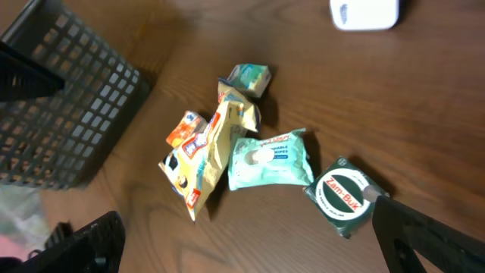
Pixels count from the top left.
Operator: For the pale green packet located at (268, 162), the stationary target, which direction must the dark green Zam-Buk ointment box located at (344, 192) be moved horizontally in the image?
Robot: Left
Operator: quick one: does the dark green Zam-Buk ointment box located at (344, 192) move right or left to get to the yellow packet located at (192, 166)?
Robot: Left
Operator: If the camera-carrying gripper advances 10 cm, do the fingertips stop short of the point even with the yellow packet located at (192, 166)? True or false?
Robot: True
